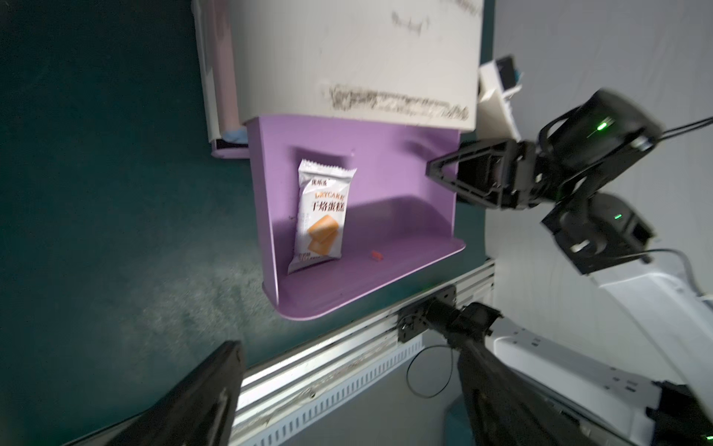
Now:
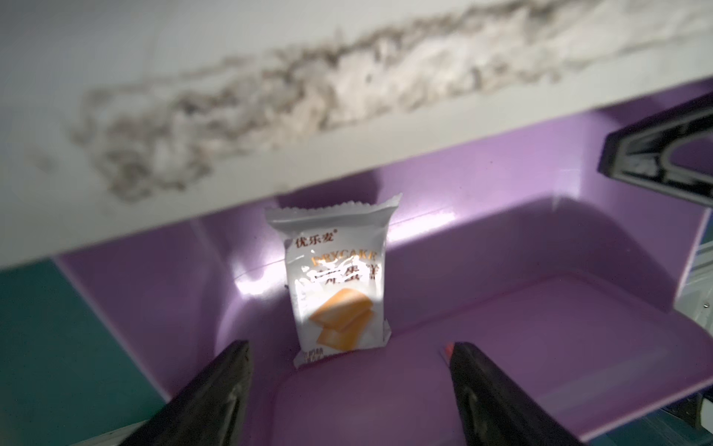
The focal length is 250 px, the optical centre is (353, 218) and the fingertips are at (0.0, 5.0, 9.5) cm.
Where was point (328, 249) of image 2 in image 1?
[323, 190]
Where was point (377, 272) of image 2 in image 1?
[343, 208]
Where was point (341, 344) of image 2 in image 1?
[320, 251]
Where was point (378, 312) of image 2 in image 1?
[340, 234]
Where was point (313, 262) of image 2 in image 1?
[316, 195]
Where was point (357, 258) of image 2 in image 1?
[335, 198]
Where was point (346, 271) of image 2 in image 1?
[329, 204]
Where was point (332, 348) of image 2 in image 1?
[315, 252]
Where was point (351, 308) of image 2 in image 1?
[328, 228]
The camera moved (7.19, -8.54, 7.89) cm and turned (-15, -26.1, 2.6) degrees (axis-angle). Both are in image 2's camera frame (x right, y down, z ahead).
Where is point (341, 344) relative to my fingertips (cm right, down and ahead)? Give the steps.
In image 1: (320, 251)
Lens distortion: small
With the camera's turn undone = (320, 251) rotated by (15, 26.1, -2.6) degrees = (438, 183)
Parallax in y = 183 - 344 = -161 px
Pixels from centre = 183 - 218 = -35 px
Depth = (focal length × move down - pixels from centre × move ahead) / parallax = (250 × (-8.54) - (-35) × 7.89) / (-161) = (-2135 - (-276.15)) / (-161) = -1858.85 / (-161) = 11.5 cm
Right of the camera ≈ -0.5 cm
Down from the camera ≈ 5.5 cm
Offset = (right, down, depth) - fingertips = (-0.5, 5.5, 11.5) - (0.0, 5.0, 9.5) = (-0.5, 0.5, 2.0) cm
Between the fingers? no
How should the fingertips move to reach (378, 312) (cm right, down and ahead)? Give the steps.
In image 1: (340, 234)
Lens distortion: small
With the camera's turn undone = (340, 234) rotated by (15, 26.1, -2.6) degrees = (461, 163)
Parallax in y = 163 - 312 = -149 px
Pixels from centre = 163 - 218 = -55 px
Depth = (focal length × move down - pixels from centre × move ahead) / parallax = (250 × (-8.54) - (-55) × 7.89) / (-149) = (-2135 - (-433.95)) / (-149) = -1701.05 / (-149) = 11.4 cm
Right of the camera ≈ 1.2 cm
Down from the camera ≈ 4.1 cm
Offset = (right, down, depth) - fingertips = (1.2, 4.1, 11.4) - (0.0, 5.0, 9.5) = (1.2, -0.9, 1.9) cm
Between the fingers? no
